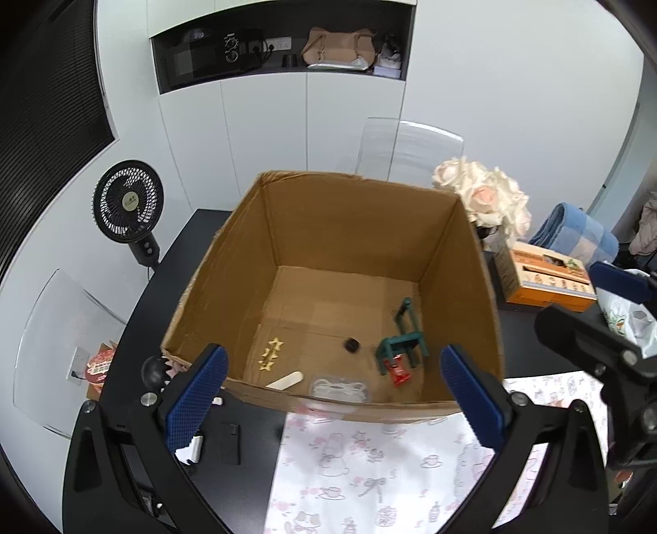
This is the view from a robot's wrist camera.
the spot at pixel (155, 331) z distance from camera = 0.400 metres
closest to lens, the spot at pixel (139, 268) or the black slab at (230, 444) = The black slab at (230, 444)
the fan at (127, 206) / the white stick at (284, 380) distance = 0.598 metres
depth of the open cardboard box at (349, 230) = 0.397 metres
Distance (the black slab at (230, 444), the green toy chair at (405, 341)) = 0.307 metres
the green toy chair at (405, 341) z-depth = 0.343 metres
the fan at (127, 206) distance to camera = 0.485 metres
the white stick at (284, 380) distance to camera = 0.346 metres
